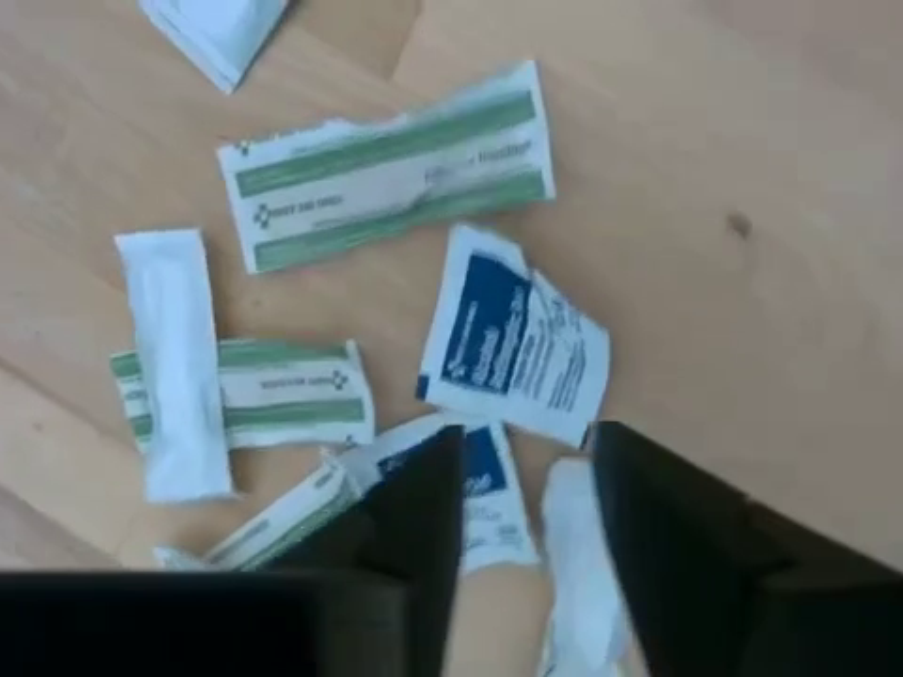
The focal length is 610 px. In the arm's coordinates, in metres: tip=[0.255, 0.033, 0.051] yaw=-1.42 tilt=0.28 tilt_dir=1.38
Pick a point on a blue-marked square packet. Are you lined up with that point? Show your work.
Blue-marked square packet: at (514, 358)
Where the gripper would land: (568, 367)
Gap right in the picture ≈ -0.014 m
Gap up in the picture ≈ 0.001 m
Picture right, in the arm's axes = (cos(yaw), sin(yaw)) = (cos(-1.42), sin(-1.42)) = (0.150, -0.989)
Picture up, in the arm's axes = (-sin(yaw), cos(yaw)) = (0.989, 0.150)
Move = gap right × picture right + gap up × picture up = -0.014 × (0.150, -0.989) + 0.001 × (0.989, 0.150) = (-0.001, 0.014) m
Target = tip + move = (0.255, 0.033) + (-0.001, 0.014) = (0.254, 0.047) m
Length of the move = √((-0.001)² + 0.014²) = 0.014 m
Lined up (within 0.02 m)? 0.014 < 0.02, so yes
